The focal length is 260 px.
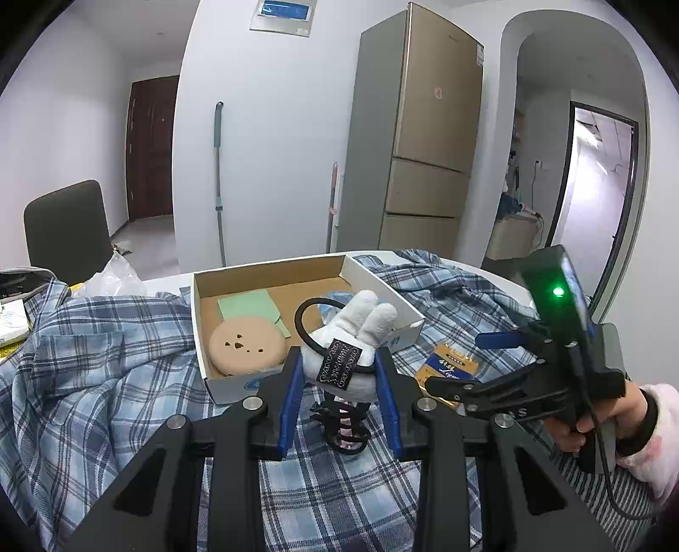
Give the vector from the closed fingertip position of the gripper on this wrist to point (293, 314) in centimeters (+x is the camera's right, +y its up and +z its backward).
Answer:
(-5.9, 0.0, -19.8)

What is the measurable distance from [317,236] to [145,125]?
3.321m

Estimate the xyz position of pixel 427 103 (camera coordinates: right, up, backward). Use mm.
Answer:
(386, 796, -882)

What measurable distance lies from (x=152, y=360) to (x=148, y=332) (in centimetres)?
3.4

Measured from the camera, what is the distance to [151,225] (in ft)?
9.305

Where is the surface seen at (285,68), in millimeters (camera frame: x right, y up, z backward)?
(-276, 1130, -974)

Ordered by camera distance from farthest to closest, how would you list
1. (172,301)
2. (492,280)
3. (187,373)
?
(492,280) > (172,301) > (187,373)

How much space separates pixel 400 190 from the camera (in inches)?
41.84

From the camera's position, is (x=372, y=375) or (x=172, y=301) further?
(x=172, y=301)

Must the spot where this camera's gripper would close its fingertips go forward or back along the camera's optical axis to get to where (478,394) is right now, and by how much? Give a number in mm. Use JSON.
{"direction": "forward", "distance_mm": 21}

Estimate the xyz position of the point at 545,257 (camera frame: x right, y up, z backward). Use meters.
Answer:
(0.127, 0.018, -0.123)

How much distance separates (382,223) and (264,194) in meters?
0.646

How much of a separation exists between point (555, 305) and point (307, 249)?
1.498m

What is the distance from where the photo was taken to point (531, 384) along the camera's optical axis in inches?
5.07

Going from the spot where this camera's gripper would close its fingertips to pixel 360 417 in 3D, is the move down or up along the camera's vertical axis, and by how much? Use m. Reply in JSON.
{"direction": "down", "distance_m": 0.071}

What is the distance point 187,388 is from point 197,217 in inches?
48.71

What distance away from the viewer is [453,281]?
39.8 cm

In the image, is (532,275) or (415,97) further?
(415,97)

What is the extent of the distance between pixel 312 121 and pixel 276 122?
0.197 m

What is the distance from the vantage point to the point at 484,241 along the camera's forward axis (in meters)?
1.605

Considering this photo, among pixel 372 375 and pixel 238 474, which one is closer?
pixel 238 474

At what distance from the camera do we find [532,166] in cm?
182.3

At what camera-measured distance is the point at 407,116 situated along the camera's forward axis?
888 mm

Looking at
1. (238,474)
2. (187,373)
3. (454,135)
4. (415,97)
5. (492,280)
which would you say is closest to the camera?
(238,474)

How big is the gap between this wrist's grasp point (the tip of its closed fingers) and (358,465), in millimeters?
111

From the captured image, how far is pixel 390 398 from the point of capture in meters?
0.081

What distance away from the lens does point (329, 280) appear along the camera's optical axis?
420 mm
